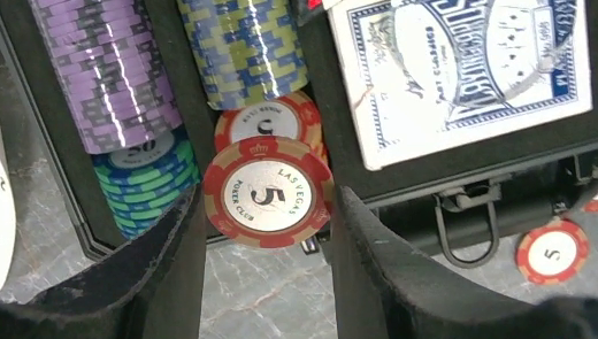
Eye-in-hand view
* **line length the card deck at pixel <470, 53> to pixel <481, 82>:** 12 millimetres
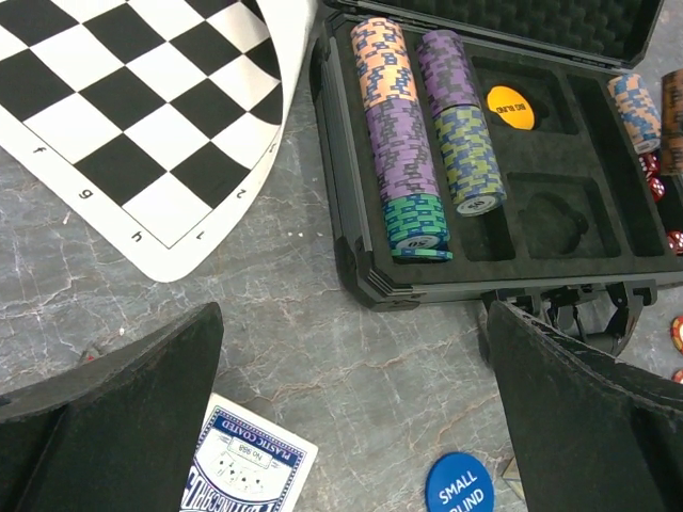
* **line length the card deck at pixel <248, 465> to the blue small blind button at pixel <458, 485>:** 136 millimetres
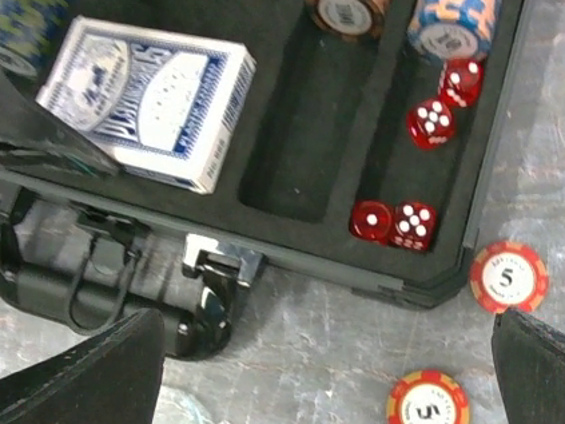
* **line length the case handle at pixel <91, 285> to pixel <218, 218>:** 80 millimetres
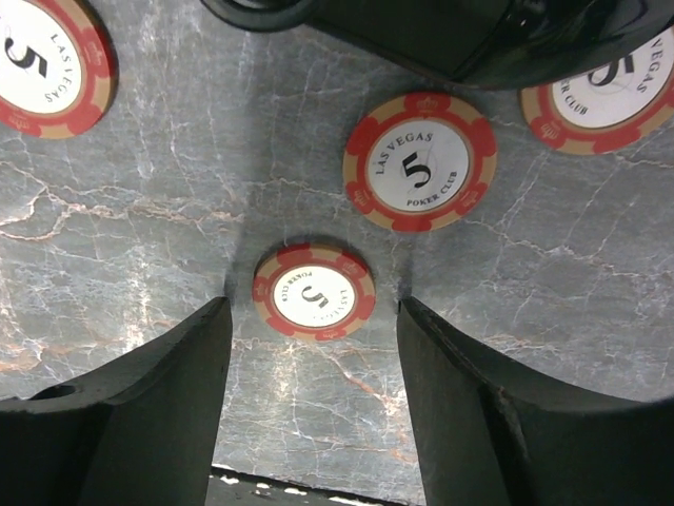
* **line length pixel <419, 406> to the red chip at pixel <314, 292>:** 48 millimetres
